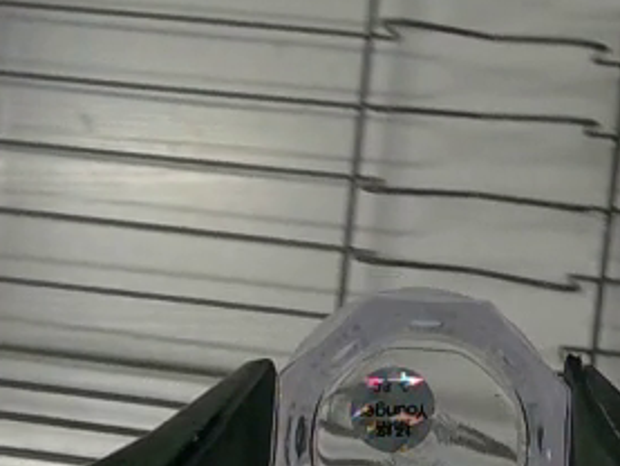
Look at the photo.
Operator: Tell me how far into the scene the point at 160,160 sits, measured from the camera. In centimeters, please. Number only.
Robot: 41.9
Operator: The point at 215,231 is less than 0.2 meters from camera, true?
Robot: No.
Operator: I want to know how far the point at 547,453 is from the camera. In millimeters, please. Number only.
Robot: 139
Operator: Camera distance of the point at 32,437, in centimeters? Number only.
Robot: 43.0
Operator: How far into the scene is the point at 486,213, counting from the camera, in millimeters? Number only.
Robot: 387
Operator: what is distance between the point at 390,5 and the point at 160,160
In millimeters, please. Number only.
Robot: 126
